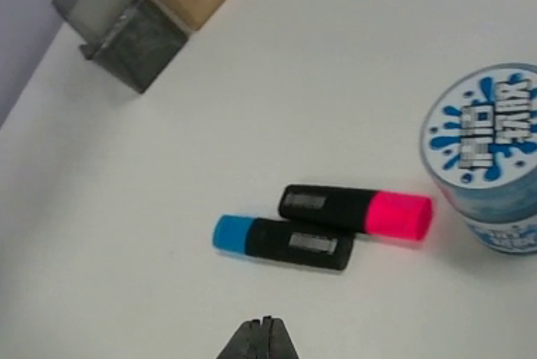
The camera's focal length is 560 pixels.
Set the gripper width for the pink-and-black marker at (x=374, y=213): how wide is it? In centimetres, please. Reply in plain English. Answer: A gripper closing on the pink-and-black marker at (x=374, y=213) needs an opening of about 2.6 cm.
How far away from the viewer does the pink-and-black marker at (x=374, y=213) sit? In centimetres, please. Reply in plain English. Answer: From the look of it, the pink-and-black marker at (x=374, y=213) is 31.5 cm from the camera.
